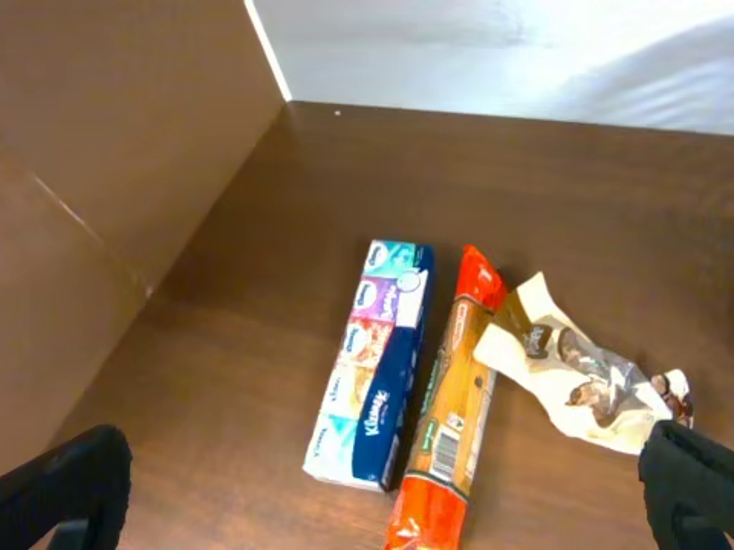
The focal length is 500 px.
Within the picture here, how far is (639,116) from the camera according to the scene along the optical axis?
2.153ft

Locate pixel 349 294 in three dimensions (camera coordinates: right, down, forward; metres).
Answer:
(-0.021, 0.024, 0.620)

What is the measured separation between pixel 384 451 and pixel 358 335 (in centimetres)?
12.2

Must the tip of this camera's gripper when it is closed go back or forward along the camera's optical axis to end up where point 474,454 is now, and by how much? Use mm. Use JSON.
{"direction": "forward", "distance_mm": 359}

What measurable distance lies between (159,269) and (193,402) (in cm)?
21.5

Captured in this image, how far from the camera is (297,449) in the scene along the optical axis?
0.522 meters

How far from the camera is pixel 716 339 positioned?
0.479 metres

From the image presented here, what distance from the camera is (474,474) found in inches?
18.34

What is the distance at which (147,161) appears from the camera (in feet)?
2.146

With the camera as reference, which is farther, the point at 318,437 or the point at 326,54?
the point at 326,54

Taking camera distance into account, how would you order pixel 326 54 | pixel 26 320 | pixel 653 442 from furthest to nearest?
pixel 326 54, pixel 26 320, pixel 653 442

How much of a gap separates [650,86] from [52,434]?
33.67 inches

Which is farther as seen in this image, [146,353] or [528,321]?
[146,353]

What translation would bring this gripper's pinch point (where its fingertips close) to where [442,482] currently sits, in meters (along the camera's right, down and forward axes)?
(0.058, 0.142, 0.321)

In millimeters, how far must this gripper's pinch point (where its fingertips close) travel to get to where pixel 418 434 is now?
370

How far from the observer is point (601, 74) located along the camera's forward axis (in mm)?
632

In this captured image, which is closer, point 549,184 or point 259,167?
point 549,184

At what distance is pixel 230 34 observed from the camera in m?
0.743

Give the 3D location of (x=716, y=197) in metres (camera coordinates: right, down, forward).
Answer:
(0.427, -0.095, 0.574)

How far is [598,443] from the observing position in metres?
0.440

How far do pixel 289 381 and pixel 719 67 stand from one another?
24.93 inches

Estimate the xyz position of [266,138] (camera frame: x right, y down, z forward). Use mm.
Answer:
(-167, -230, 847)

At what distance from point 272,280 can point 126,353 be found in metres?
0.204

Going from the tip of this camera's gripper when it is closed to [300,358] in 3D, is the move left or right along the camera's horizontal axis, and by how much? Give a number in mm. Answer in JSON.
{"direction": "left", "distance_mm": 82}

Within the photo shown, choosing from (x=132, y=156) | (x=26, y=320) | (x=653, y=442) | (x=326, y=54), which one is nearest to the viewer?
(x=653, y=442)

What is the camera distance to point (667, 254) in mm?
546

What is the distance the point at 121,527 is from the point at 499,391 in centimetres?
46.2
